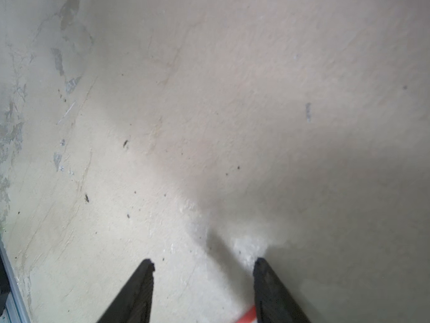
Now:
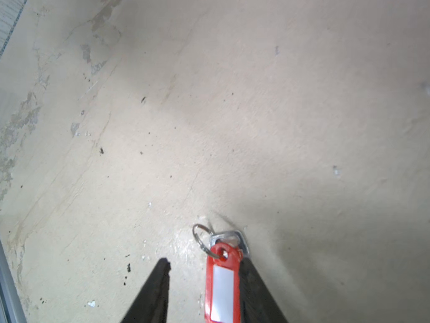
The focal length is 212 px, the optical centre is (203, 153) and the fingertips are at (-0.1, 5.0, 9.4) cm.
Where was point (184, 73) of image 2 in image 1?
[173, 118]
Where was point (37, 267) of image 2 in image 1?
[43, 305]
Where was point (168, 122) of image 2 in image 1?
[156, 184]
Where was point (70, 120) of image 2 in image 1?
[52, 148]
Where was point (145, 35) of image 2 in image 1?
[121, 47]
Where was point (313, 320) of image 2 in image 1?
out of view
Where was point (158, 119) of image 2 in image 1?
[144, 177]
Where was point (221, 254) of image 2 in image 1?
out of view
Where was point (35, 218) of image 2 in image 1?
[35, 252]
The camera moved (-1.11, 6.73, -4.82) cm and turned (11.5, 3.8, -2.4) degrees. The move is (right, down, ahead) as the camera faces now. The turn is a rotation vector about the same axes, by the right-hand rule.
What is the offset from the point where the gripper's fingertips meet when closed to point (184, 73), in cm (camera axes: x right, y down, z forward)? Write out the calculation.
Match in image 1: (173, 118)
Lens distortion: small
Corrected for the turn = (173, 118) rotated by (-11.5, -3.8, 2.4) degrees = (160, 159)
Disparity in y = 159 − 73 = 86 px
Pixels from centre = 159 − 153 = 6 px
Depth = (focal length × move down − pixels from centre × move ahead) ÷ disparity = (212 × 6.73 − 6 × (-4.82)) ÷ 86 = (1426.76 − (-28.92)) ÷ 86 = 1455.68 ÷ 86 = 16.9 cm
Right of the camera ≈ -1.5 cm
Down from the camera ≈ -6.0 cm
From the fingertips = (right, down, depth) − fingertips = (-1.5, -6.0, 16.9) − (-0.1, 5.0, 9.4) = (-1.4, -11.0, 7.5) cm
Would the fingertips close on that exact spot? no
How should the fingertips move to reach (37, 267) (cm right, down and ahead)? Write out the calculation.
Match in image 1: (43, 305)
Lens distortion: small
Corrected for the turn = (43, 305) rotated by (-11.5, -3.8, 2.4) degrees = (-25, 385)
Disparity in y = 385 − 267 = 118 px
Pixels from centre = 385 − 153 = 232 px
Depth = (focal length × move down − pixels from centre × move ahead) ÷ disparity = (212 × 6.73 − 232 × (-4.82)) ÷ 118 = (1426.76 − (-1118.24)) ÷ 118 = 2545 ÷ 118 = 21.6 cm
Right of the camera ≈ -16.9 cm
Down from the camera ≈ 10.9 cm
From the fingertips = (right, down, depth) − fingertips = (-16.9, 10.9, 21.6) − (-0.1, 5.0, 9.4) = (-16.8, 5.9, 12.2) cm
Would the fingertips close on that exact spot? no
